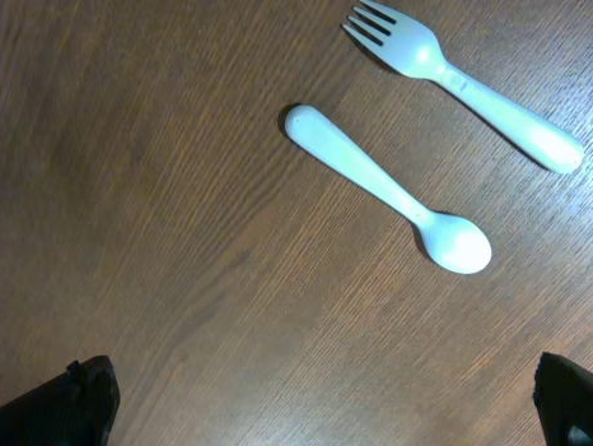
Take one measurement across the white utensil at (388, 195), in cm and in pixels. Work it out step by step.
Physical span ≈ 15.5 cm
Endpoints: (285, 120), (485, 265)
Span in pixels = √((485 - 285)² + (265 - 120)²) = 247 px
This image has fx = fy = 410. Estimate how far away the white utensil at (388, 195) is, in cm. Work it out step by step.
Depth = focal length · physical span / span in pixels = 410 · 15.5 / 247 = 25.7 cm
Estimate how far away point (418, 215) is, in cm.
26.1
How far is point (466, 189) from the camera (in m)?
0.26
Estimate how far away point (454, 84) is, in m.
0.23
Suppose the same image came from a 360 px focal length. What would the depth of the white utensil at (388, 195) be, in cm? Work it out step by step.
Depth = focal length · physical span / span in pixels = 360 · 15.5 / 247 = 22.6 cm
